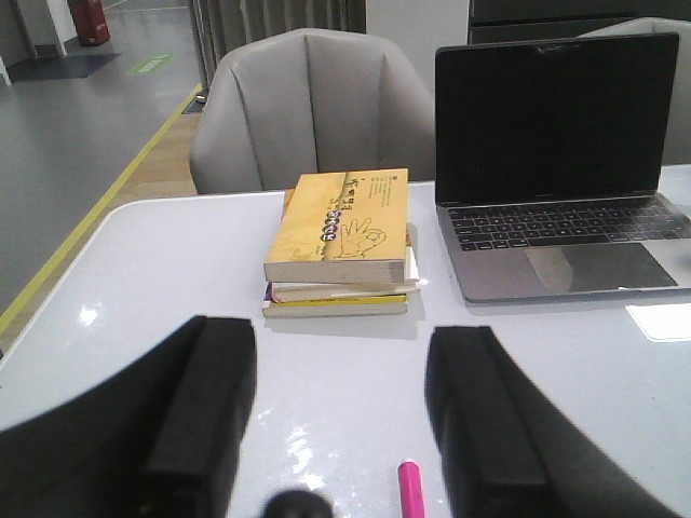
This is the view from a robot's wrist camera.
The camera depth at the spot at pixel (496, 259) is 615mm.
The spot at pixel (271, 207) has a depth from the camera of 781mm.
The estimated distance from the spot at pixel (271, 207) to the spot at pixel (379, 52) is 440mm.
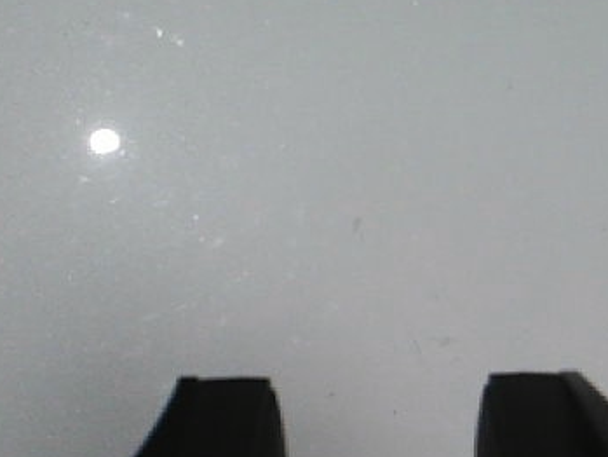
The camera depth at the spot at pixel (513, 320) is 348mm.
The spot at pixel (61, 304) has a depth from the camera of 345mm.
The estimated distance from the spot at pixel (359, 316) to the spot at pixel (446, 53) is 143mm.
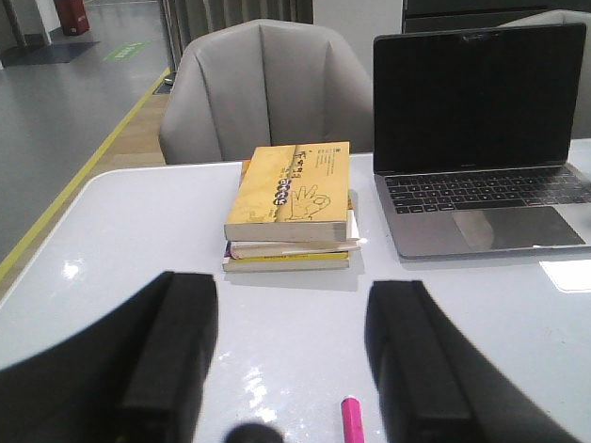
The camera depth at the spot at pixel (356, 113) is 988mm.
The spot at pixel (163, 357) has a depth from the camera of 85mm.
The estimated distance from the spot at pixel (164, 125) to the spot at pixel (356, 113) is 405mm.
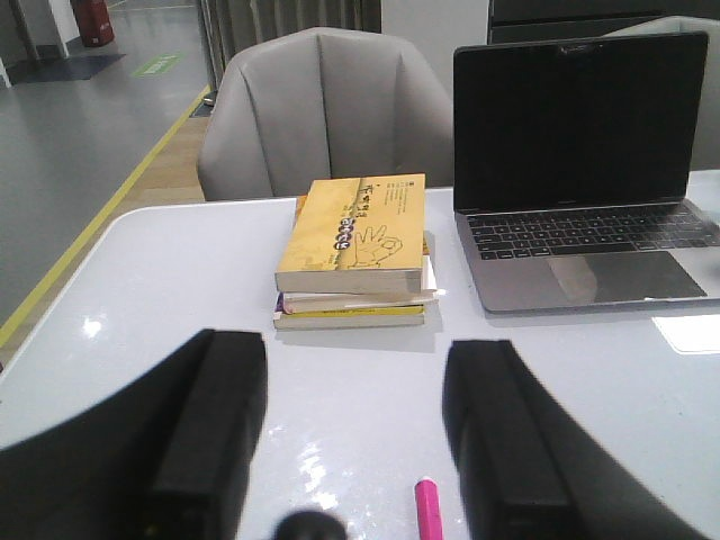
The camera depth at the spot at pixel (147, 494) is 74mm.
The spot at pixel (128, 494) has a depth from the camera of 71mm.
The estimated distance from the spot at pixel (128, 494) to the spot at pixel (147, 494) is 4mm.
